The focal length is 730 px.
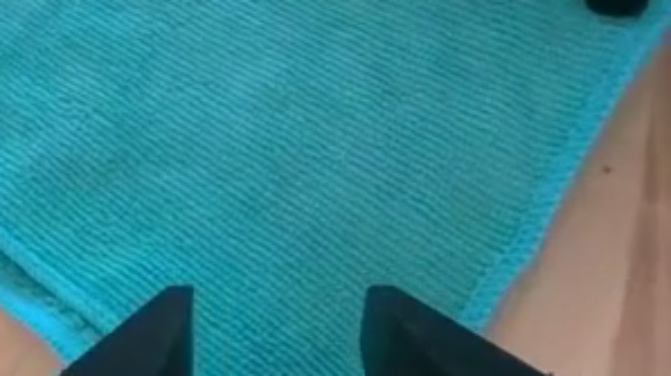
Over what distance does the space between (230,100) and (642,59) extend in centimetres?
9.5

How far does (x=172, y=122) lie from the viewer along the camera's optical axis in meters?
0.182

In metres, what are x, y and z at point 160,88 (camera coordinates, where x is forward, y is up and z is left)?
(0.188, 0.026, 0.046)

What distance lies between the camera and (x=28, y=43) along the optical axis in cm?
20.0

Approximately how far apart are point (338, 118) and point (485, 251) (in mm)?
47

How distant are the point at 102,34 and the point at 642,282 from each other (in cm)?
14.7

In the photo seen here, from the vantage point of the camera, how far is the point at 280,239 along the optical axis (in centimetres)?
16.6

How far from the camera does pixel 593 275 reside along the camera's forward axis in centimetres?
15.7

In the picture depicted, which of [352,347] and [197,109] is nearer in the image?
[352,347]

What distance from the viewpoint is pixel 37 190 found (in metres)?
0.177

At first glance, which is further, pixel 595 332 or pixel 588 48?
pixel 588 48

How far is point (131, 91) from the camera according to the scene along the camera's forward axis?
18.8 centimetres

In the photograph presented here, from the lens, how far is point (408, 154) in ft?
0.568

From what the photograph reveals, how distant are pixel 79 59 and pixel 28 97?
1.8 cm

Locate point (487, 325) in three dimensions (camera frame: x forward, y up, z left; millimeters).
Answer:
(154, -28, -30)

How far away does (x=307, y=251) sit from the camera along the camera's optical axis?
16.4cm

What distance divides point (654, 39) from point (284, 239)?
0.095 meters

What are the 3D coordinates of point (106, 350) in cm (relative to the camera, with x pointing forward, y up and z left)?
(8.0, -1.9, 2.6)

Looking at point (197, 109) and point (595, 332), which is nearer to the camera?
point (595, 332)

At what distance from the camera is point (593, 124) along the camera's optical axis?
0.562ft

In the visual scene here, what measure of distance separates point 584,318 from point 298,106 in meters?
0.079
